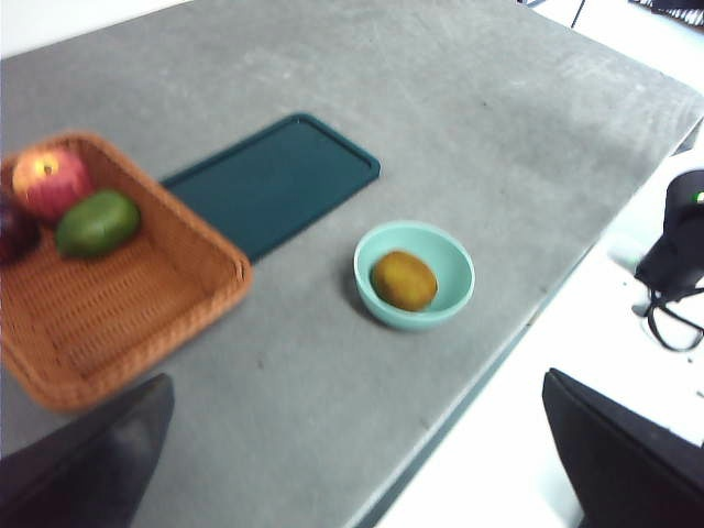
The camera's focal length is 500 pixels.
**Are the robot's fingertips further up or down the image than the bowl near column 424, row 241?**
down

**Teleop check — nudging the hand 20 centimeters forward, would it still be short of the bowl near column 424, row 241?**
yes

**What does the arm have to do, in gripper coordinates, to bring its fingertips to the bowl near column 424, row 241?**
right by 6.7 centimeters, down by 9.3 centimeters, forward by 40.5 centimeters

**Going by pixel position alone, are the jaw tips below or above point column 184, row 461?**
above

